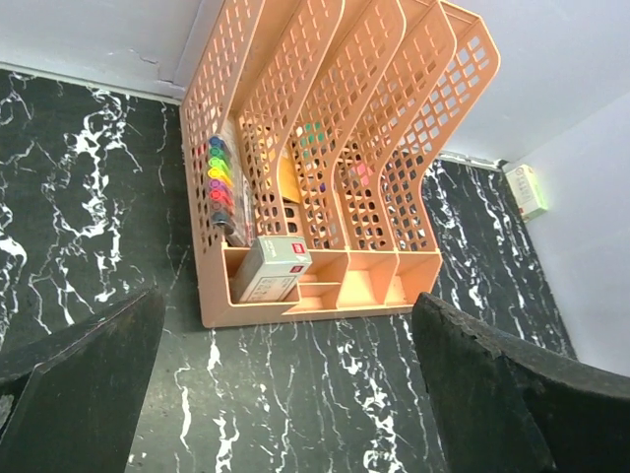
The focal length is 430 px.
By my estimate, pixel (536, 324) is 81.2 cm from the camera.
As the crow flies, pixel (612, 114) to pixel (536, 324) is 43.4 cm.
In this photo, of pixel (480, 34) and pixel (612, 114), the more distant one is pixel (612, 114).
Looking through the camera, pixel (152, 263) is about 48.3 cm away.
